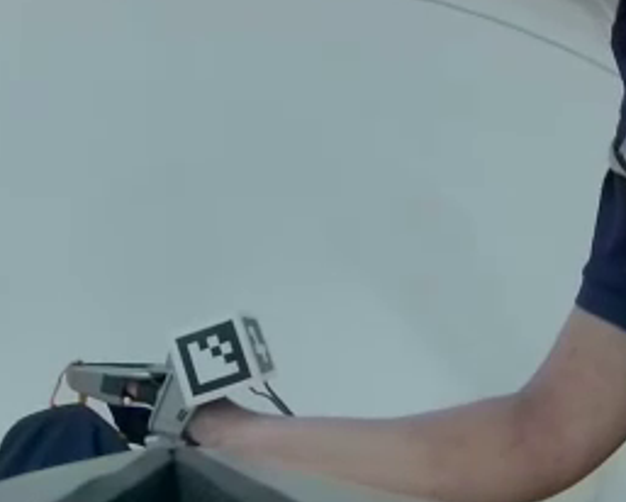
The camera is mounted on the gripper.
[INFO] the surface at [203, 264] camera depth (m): 0.584
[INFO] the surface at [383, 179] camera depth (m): 0.735
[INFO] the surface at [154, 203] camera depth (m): 0.586
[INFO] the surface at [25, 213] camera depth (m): 0.508
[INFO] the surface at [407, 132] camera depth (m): 0.788
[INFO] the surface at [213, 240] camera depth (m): 0.601
